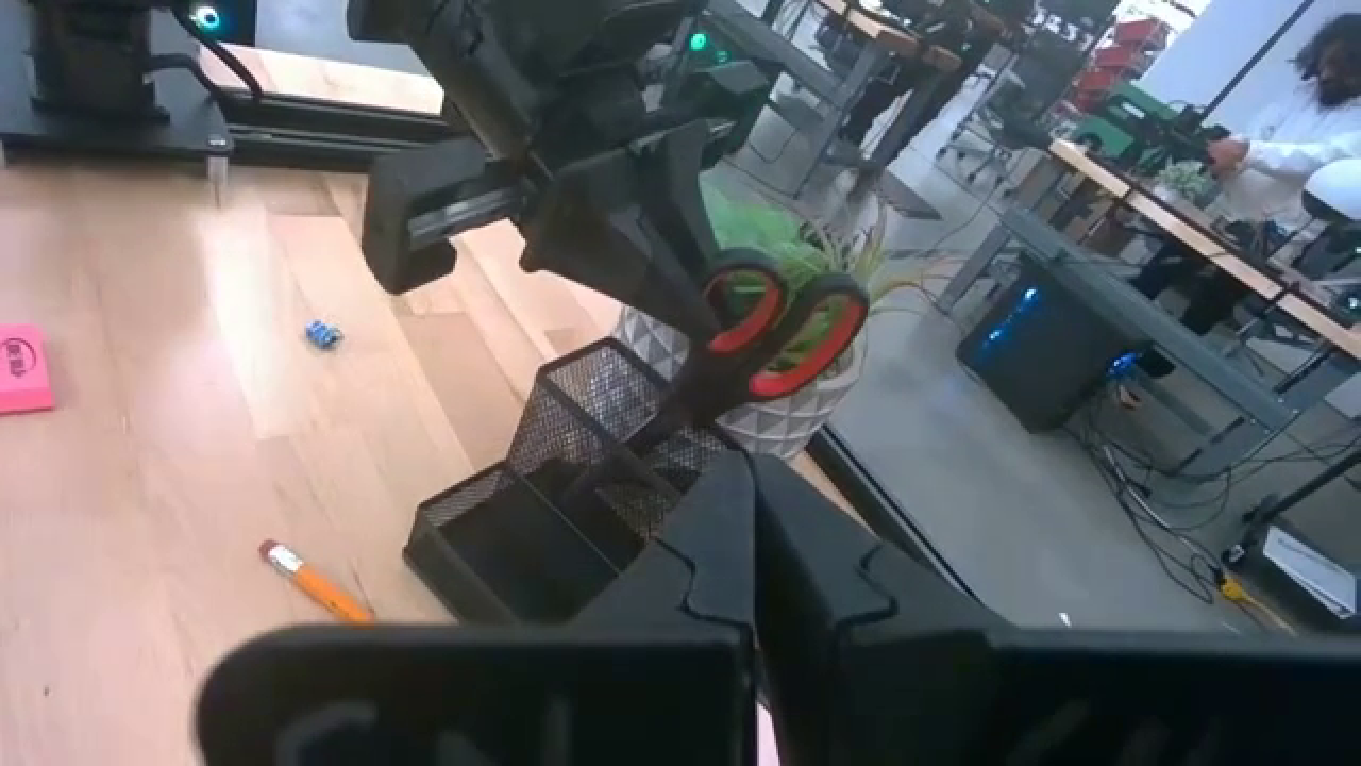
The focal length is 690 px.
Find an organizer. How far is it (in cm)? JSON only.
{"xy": [532, 533], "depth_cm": 33.5}
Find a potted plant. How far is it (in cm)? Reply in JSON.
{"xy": [773, 426], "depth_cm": 35.1}
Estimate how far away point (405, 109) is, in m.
0.618
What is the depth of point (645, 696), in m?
0.035
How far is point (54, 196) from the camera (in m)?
0.386
